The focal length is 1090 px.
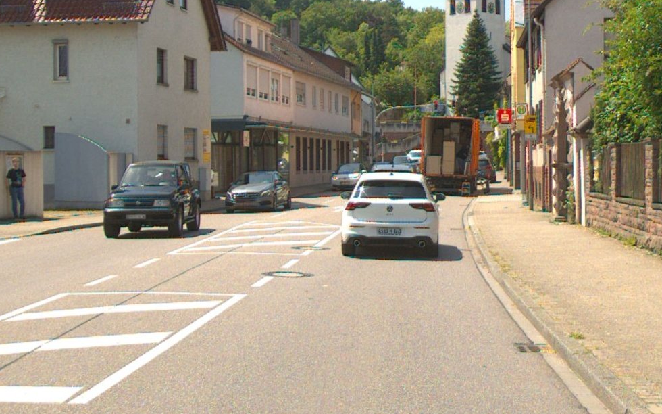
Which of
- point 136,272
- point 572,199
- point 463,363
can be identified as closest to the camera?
point 463,363

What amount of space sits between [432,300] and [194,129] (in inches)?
1430

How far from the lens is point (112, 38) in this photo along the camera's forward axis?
1644 inches

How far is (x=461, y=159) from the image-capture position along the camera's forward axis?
192ft

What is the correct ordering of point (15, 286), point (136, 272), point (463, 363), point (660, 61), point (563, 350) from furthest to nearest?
point (660, 61) → point (136, 272) → point (15, 286) → point (563, 350) → point (463, 363)

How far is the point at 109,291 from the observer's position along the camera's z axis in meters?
13.8

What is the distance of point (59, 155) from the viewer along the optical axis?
4104 centimetres

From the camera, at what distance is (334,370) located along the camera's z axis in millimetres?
8586

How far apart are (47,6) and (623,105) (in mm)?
26911

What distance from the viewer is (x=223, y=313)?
38.5 feet

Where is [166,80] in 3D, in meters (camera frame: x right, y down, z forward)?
(-6.67, -4.89, 44.82)

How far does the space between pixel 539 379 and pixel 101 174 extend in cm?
3321

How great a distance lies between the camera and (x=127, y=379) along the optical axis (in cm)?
805

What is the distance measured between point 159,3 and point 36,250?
23340mm

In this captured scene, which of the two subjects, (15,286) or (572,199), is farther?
(572,199)

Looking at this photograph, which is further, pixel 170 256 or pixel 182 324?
pixel 170 256

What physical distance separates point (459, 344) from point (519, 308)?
9.07ft

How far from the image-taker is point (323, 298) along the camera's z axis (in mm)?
13060

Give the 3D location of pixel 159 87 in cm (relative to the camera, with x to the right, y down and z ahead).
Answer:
(-680, -452, 4375)

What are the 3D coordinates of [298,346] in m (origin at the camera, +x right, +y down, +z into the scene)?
(-0.28, 1.17, 9.66)

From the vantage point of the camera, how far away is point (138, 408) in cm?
711

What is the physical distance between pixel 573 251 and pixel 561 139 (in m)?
14.9

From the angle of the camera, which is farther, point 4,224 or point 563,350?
point 4,224
